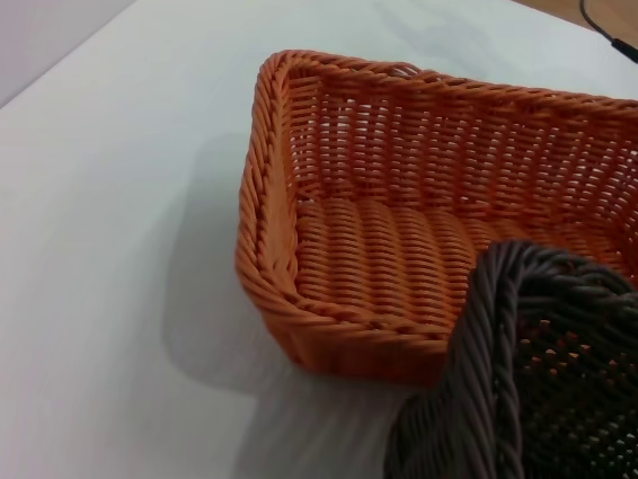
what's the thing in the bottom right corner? it's a dark woven basket.
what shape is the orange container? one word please rectangular
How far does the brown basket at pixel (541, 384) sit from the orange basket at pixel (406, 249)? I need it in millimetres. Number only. 171
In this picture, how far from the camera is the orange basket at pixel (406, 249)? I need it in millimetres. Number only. 500
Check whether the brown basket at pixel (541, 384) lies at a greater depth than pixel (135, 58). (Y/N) N
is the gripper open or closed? can't tell, no gripper in view
